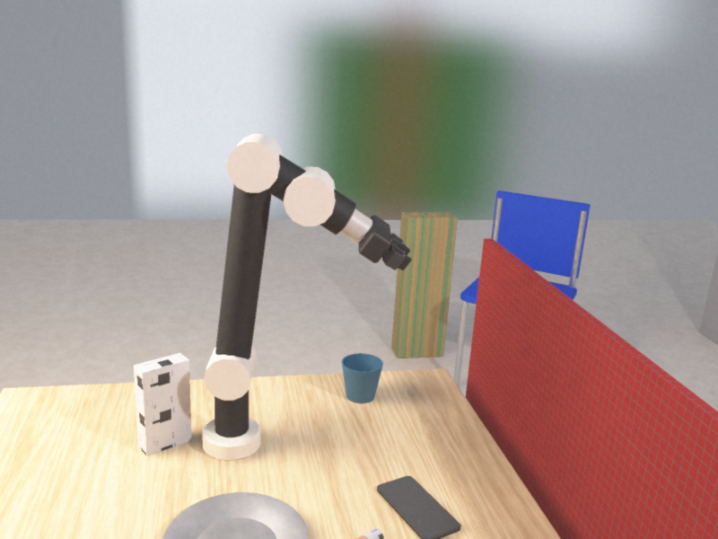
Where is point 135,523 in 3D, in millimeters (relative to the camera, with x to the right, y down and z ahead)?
(-348, 394, 1070)

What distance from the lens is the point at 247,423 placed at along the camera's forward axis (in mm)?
1260

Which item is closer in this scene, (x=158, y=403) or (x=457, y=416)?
(x=158, y=403)

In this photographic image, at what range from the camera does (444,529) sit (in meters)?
1.082

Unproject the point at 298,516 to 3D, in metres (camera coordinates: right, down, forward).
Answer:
(-0.095, 0.387, 1.078)

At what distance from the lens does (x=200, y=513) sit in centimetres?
108.1

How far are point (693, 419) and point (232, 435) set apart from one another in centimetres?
75.9

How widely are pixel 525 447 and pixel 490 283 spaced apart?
360 millimetres

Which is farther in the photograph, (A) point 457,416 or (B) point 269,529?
(A) point 457,416

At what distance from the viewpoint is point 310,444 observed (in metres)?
1.300

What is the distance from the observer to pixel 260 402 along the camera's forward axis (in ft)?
4.703

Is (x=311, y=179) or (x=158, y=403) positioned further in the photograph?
(x=158, y=403)

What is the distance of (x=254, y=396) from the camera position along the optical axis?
1.456m

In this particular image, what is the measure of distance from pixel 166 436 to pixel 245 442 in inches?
5.78

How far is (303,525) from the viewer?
1060mm

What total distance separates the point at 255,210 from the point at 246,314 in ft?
0.606

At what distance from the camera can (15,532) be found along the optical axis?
103.7cm
